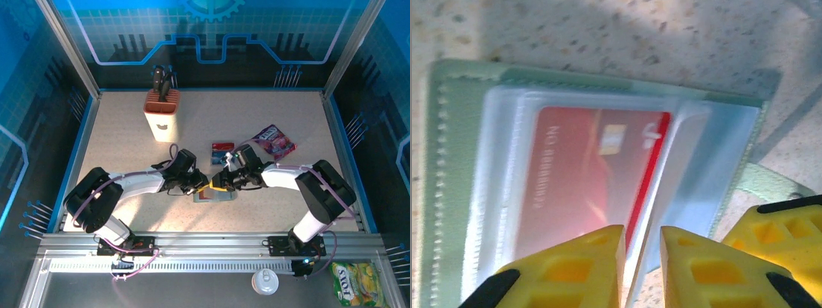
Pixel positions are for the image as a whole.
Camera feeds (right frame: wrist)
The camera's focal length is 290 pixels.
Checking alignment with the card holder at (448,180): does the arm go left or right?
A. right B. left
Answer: B
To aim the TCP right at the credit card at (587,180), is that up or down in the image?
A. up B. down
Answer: A
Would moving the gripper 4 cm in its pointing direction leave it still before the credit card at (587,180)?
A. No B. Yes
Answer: A
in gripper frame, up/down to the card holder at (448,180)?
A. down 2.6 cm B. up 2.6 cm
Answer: B
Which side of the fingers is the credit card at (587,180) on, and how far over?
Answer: left 2.0 cm
